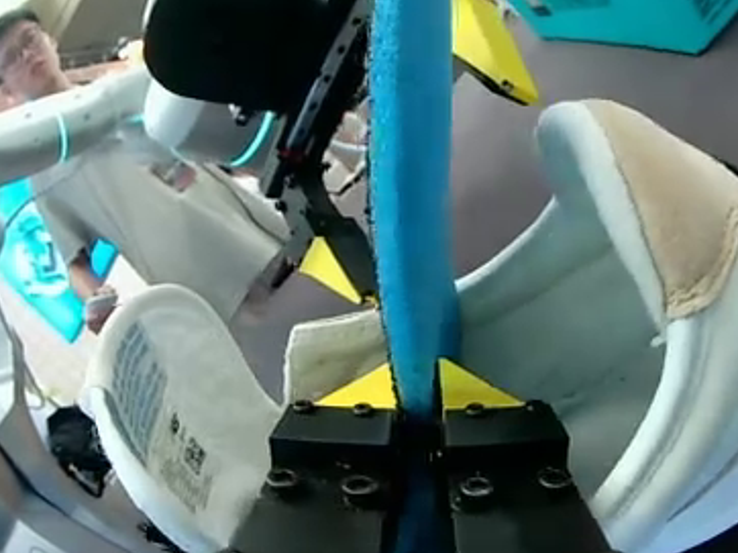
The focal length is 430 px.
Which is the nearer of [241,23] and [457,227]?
[241,23]

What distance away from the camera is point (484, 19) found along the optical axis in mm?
112

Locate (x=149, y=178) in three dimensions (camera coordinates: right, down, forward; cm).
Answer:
(-49.1, -19.4, 84.6)

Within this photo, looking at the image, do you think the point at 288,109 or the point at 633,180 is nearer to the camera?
the point at 633,180

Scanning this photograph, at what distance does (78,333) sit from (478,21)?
6.945 feet

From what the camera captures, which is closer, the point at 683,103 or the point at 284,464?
the point at 284,464

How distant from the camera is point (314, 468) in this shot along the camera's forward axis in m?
0.073

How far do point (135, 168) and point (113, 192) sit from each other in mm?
76

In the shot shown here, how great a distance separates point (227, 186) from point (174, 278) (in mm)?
244

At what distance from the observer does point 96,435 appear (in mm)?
1765

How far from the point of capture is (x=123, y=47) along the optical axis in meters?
4.621

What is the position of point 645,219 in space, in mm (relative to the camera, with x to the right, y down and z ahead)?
(45, -8, 60)

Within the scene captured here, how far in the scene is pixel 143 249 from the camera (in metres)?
0.872

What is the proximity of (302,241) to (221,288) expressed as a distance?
2.592 ft

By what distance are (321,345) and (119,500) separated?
2.130 meters

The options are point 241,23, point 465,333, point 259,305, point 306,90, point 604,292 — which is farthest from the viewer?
point 259,305

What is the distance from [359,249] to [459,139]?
39.0cm

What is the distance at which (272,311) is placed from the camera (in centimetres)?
73.9

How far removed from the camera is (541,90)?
1.294 ft

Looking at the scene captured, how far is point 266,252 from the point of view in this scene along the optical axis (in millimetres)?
940

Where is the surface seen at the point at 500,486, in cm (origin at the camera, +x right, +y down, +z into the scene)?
(2.1, 3.8, 6.6)

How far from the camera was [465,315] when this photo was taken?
0.129 metres

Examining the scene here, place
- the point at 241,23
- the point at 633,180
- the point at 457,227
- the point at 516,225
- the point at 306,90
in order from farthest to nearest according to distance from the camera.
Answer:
the point at 457,227
the point at 516,225
the point at 306,90
the point at 241,23
the point at 633,180
